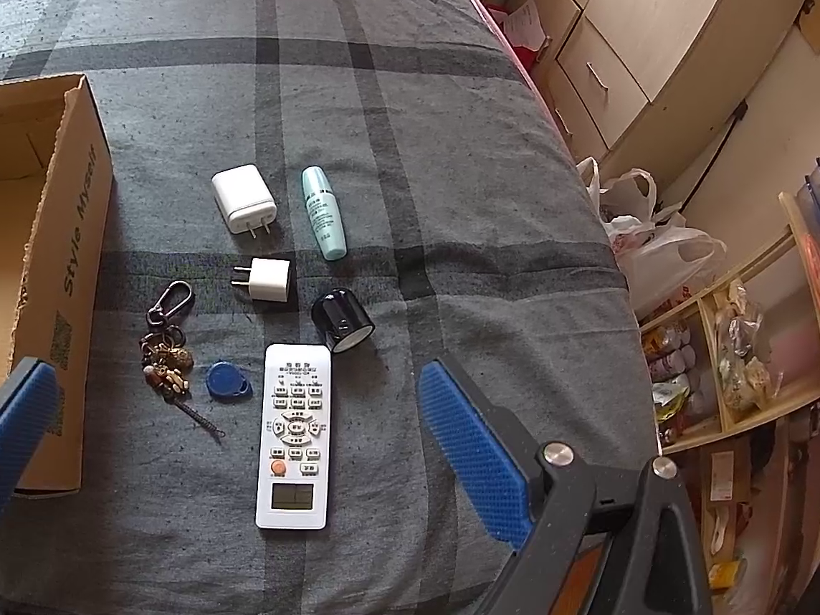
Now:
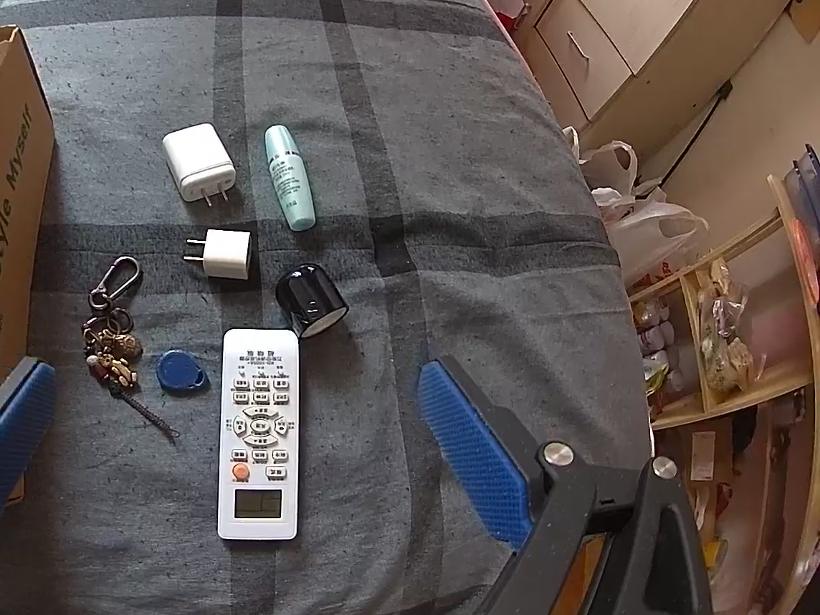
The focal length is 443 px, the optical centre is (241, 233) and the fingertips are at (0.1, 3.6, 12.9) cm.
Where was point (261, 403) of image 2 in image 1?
[297, 408]
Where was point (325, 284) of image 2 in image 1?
[354, 305]
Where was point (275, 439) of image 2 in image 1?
[309, 438]
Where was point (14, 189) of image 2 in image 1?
[83, 219]
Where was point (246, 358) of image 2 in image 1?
[286, 368]
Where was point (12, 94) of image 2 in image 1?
[81, 135]
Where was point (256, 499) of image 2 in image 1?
[290, 492]
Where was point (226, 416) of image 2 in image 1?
[267, 418]
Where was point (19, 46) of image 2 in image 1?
[86, 92]
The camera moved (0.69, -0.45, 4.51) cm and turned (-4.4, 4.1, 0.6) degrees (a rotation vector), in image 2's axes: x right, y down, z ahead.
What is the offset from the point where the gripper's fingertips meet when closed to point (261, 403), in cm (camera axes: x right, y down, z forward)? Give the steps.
Match in image 1: (297, 408)
Lens distortion: too large to triangulate
Depth ≈ 25.2 cm
Right of the camera ≈ 1.2 cm
Down from the camera ≈ 10.2 cm
Offset = (right, down, depth) - fingertips = (1.2, 10.2, 25.2) - (0.1, 3.6, 12.9) = (1.1, 6.6, 12.3) cm
If I closed now, would that point be between the fingertips? no
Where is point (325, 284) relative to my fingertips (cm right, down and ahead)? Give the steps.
Match in image 1: (354, 305)
Lens distortion: too large to triangulate
Depth ≈ 27.1 cm
Right of the camera = (x - centre x) * depth / focal length = (325 - 241) * 27.1 / 443 = 5.1 cm
Down from the camera = (y - centre y) * depth / focal length = (284 - 233) * 27.1 / 443 = 3.1 cm
Offset = (right, down, depth) - fingertips = (5.1, 3.1, 27.1) - (0.1, 3.6, 12.9) = (5.0, -0.5, 14.2) cm
If I closed now, would that point be between the fingertips? no
